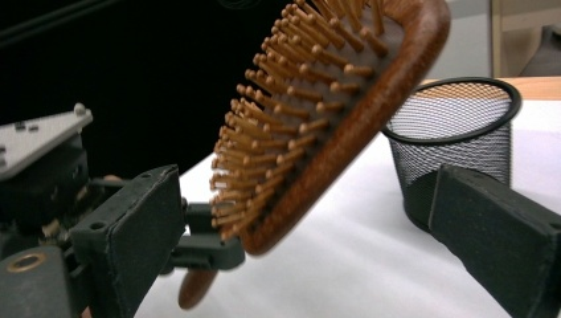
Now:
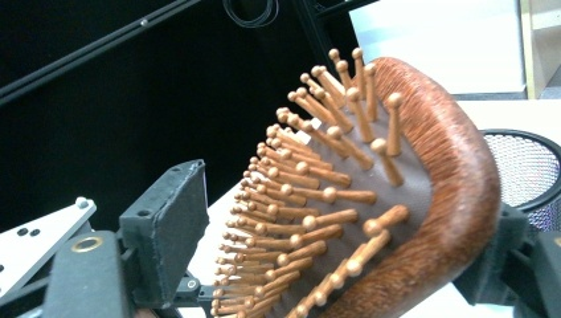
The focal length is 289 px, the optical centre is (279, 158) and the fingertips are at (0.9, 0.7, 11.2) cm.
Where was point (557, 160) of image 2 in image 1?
[509, 99]
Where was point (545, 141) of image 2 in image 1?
[503, 84]
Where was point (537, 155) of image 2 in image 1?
[494, 97]
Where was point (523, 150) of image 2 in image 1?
[482, 95]
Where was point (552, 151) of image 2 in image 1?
[507, 92]
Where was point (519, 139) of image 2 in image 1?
[478, 85]
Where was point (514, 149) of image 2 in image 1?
[474, 94]
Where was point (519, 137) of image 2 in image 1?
[479, 83]
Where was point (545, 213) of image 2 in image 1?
[482, 147]
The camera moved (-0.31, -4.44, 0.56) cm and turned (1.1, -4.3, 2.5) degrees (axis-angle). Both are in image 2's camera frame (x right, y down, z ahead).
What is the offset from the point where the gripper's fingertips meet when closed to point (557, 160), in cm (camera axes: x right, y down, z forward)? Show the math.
Same point in image 1: (509, 99)
Lens distortion: small
Corrected for the turn = (509, 99) rotated by (-1.1, 4.3, -2.5) degrees = (543, 90)
Shift in y = 90 − 160 = -70 px
Pixels from centre = 90 − 158 = -68 px
Depth = (focal length × move down − pixels from centre × move ahead) ÷ shift = (289 × (-4.44) − (-68) × 0.56) ÷ (-70) = (-1283.16 − (-38.08)) ÷ (-70) = -1245.08 ÷ (-70) = 17.8 cm
Right of the camera ≈ 17.3 cm
Down from the camera ≈ 0.2 cm
From the fingertips = (right, down, depth) − fingertips = (17.3, 0.2, 17.8) − (0.9, 0.7, 11.2) = (16.4, -0.5, 6.6) cm
Between the fingers? no
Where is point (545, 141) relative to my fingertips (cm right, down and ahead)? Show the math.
Same point in image 1: (503, 84)
Lens distortion: small
Corrected for the turn = (503, 84) rotated by (-1.1, 4.3, -2.5) degrees = (535, 75)
Shift in y = 75 − 141 = -66 px
Pixels from centre = 75 − 158 = -83 px
Depth = (focal length × move down − pixels from centre × move ahead) ÷ shift = (289 × (-4.44) − (-83) × 0.56) ÷ (-66) = (-1283.16 − (-46.48)) ÷ (-66) = -1236.68 ÷ (-66) = 18.7 cm
Right of the camera ≈ 17.4 cm
Down from the camera ≈ -1.1 cm
From the fingertips = (right, down, depth) − fingertips = (17.4, -1.1, 18.7) − (0.9, 0.7, 11.2) = (16.5, -1.8, 7.5) cm
Between the fingers? no
